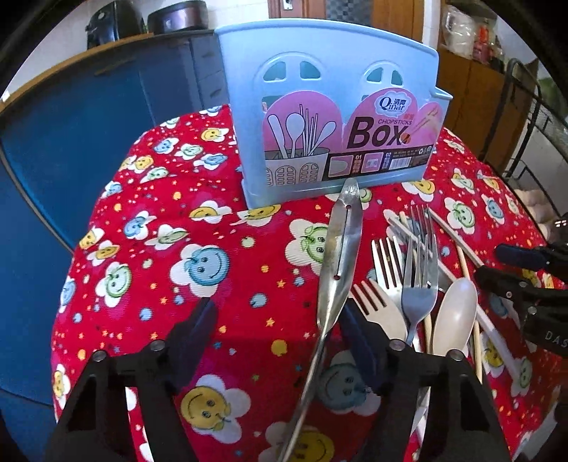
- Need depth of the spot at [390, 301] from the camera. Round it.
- 11 centimetres
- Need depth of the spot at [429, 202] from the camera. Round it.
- 16 centimetres
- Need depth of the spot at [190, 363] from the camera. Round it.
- 7 centimetres
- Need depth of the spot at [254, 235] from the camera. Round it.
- 14 centimetres
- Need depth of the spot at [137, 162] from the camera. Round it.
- 25 centimetres
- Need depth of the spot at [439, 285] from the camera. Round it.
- 12 centimetres
